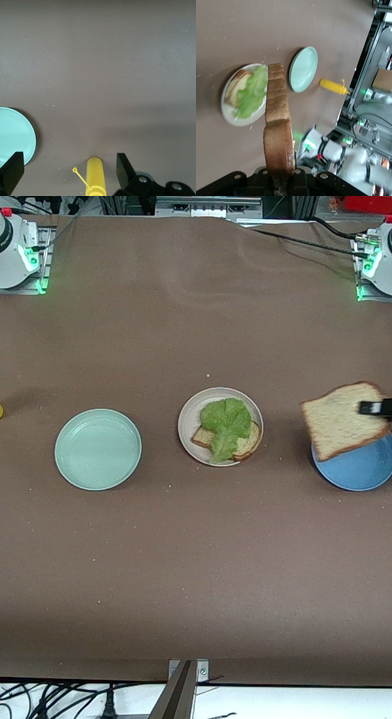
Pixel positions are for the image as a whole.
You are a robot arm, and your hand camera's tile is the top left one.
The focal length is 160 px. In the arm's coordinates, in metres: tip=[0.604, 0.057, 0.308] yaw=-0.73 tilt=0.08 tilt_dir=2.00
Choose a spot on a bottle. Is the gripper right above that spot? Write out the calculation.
Bottle: pixel (95, 175)
Spot straight below the gripper: (84, 109)
Gap right in the image ≈ 0.028 m
Gap up in the image ≈ -0.153 m
Image right, in the arm's axes = (cos(yaw), sin(yaw)) = (cos(-0.73), sin(-0.73)) = (0.745, -0.667)
Image up, in the arm's axes = (-sin(yaw), cos(yaw)) = (0.667, 0.745)
Move = gap right · image right + gap up · image up = 0.028 · (0.745, -0.667) + (-0.153) · (0.667, 0.745) = (-0.081, -0.133) m
New position = tip + move = (0.604, 0.057) + (-0.081, -0.133) = (0.523, -0.076) m
Distance to move = √((-0.081)² + (-0.133)²) = 0.156 m
Lined up (within 0.02 m)? 0.156 ≥ 0.02, so no
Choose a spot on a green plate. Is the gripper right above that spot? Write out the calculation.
Green plate: pixel (3, 137)
Spot straight below the gripper: (84, 109)
Gap right in the image ≈ -0.256 m
Gap up in the image ≈ -0.088 m
Image right, in the arm's axes = (cos(yaw), sin(yaw)) = (cos(-0.73), sin(-0.73)) = (0.745, -0.667)
Image up, in the arm's axes = (-sin(yaw), cos(yaw)) = (0.667, 0.745)
Move = gap right · image right + gap up · image up = -0.256 · (0.745, -0.667) + (-0.088) · (0.667, 0.745) = (-0.249, 0.105) m
New position = tip + move = (0.604, 0.057) + (-0.249, 0.105) = (0.355, 0.162) m
Distance to move = √((-0.249)² + 0.105²) = 0.270 m
Lined up (within 0.02 m)? 0.270 ≥ 0.02, so no
